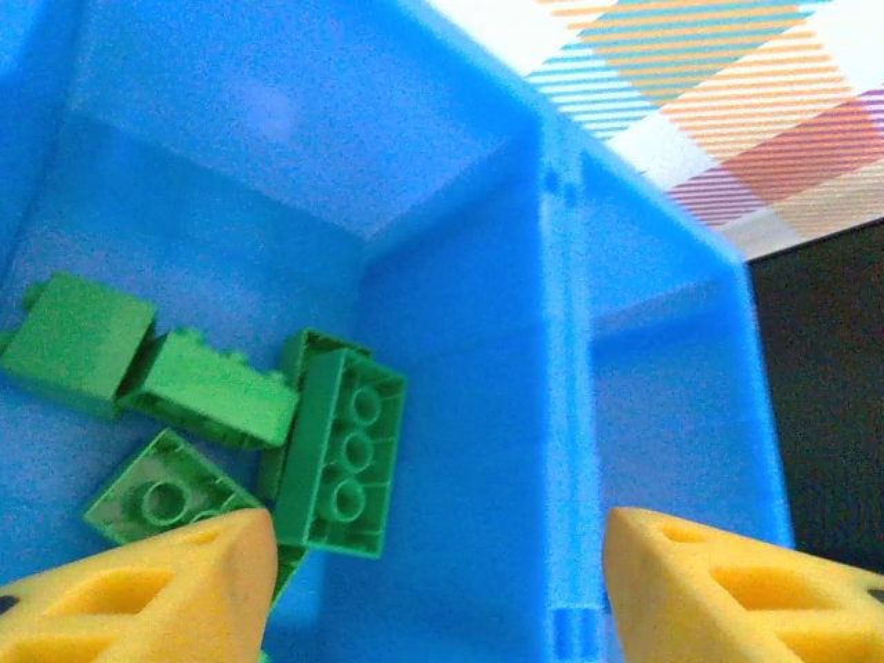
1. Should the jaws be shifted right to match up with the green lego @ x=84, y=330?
No
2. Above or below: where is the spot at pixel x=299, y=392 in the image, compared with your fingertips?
In the image, the spot at pixel x=299, y=392 is above the fingertips.
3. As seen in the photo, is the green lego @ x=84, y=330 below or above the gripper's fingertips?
In the photo, the green lego @ x=84, y=330 is above the gripper's fingertips.
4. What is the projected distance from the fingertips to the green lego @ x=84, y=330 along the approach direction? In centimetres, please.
7.0 cm in the pointing direction.
